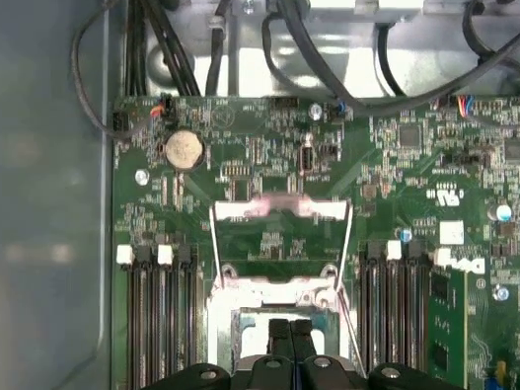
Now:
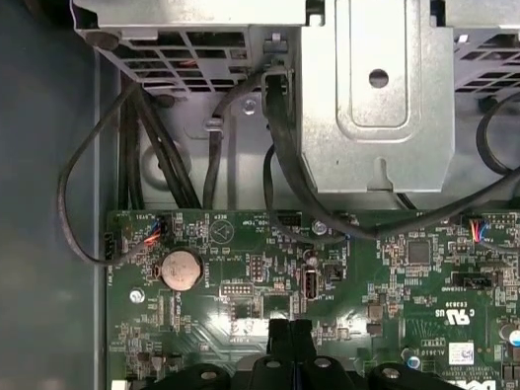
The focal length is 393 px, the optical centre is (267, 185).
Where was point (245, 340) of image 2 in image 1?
[244, 219]
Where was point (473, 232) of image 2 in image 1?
[460, 107]
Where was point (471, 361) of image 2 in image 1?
[461, 241]
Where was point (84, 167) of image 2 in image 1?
[95, 42]
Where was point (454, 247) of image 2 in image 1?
[443, 131]
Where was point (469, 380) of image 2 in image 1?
[459, 258]
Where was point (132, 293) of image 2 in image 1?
[137, 173]
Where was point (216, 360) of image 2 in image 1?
[217, 241]
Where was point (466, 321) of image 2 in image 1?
[456, 202]
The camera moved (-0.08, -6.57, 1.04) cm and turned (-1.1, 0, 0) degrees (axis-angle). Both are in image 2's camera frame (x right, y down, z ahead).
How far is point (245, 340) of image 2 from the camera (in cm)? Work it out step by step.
Same point in image 1: (244, 219)
Lens distortion: small
With the camera's turn undone = (244, 219) rotated by (1.1, 0, 0) degrees = (244, 211)
Disparity in y = 211 - 340 = -129 px
Pixels from centre = 211 - 185 = 26 px
Depth = (focal length × move down - pixels from centre × move ahead) / disparity = (393 × (-6.57) - 26 × 1.04) / (-129) = (-2582.01 - 27.04) / (-129) = -2609.05 / (-129) = 20.2 cm
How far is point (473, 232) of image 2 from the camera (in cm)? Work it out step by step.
Same point in image 1: (460, 107)
Lens distortion: small
With the camera's turn undone = (460, 107) rotated by (1.1, 0, 0) degrees = (461, 99)
Disparity in y = 99 - 232 = -133 px
Pixels from centre = 99 - 185 = -86 px
Depth = (focal length × move down - pixels from centre × move ahead) / disparity = (393 × (-6.57) - (-86) × 1.04) / (-133) = (-2582.01 - (-89.44)) / (-133) = -2492.57 / (-133) = 18.7 cm
